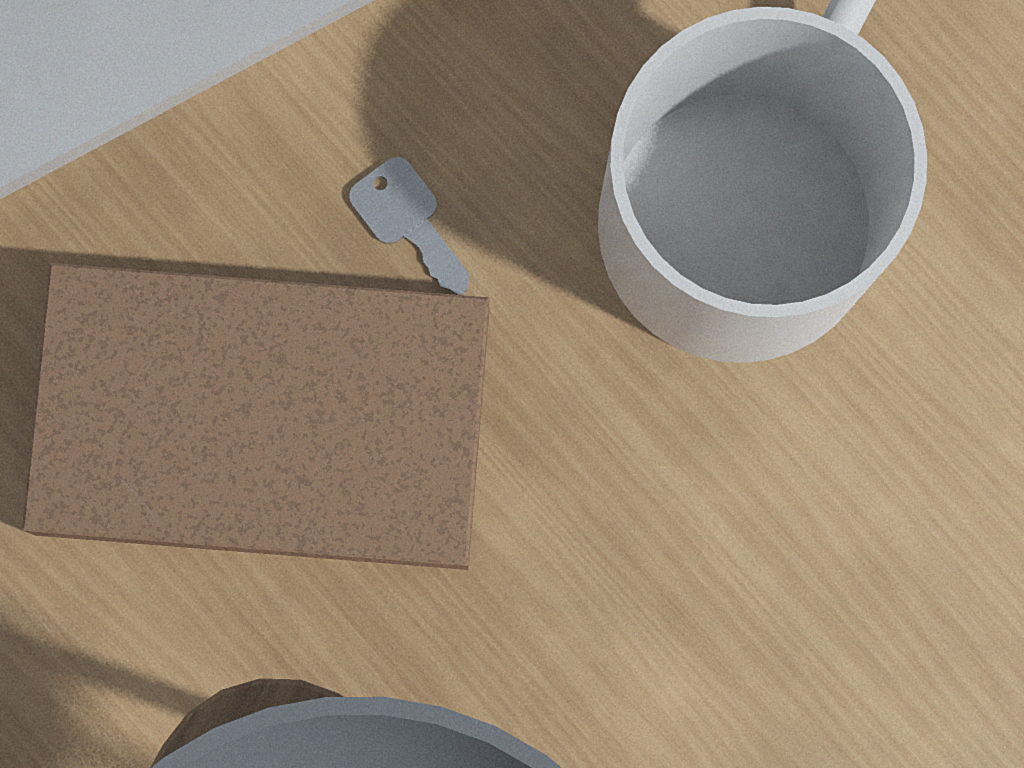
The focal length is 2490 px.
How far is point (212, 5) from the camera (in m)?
0.679
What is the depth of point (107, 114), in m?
0.675
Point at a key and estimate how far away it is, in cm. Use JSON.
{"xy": [408, 219], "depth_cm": 67.9}
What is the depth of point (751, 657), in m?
0.667
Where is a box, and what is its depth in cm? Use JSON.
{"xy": [257, 416], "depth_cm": 65.4}
